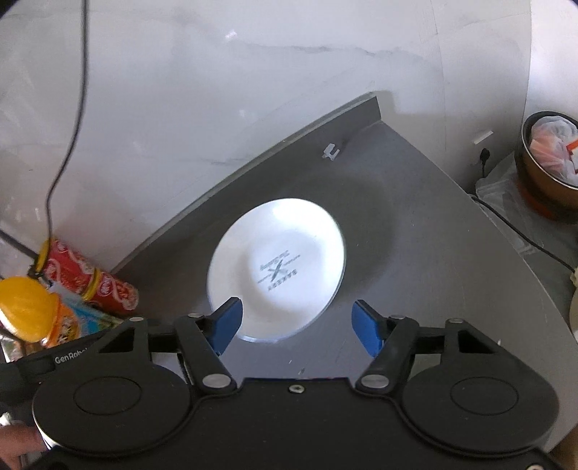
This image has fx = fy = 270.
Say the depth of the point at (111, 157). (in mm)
About 285 millimetres from the camera.

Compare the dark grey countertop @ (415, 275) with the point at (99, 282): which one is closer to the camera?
The dark grey countertop @ (415, 275) is nearer.

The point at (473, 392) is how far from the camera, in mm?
Depth: 44 millimetres.

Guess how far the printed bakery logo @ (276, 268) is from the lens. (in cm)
Around 33 centimetres.

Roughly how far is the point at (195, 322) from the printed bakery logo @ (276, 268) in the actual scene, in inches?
I get 9 inches.

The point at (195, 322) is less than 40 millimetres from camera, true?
no

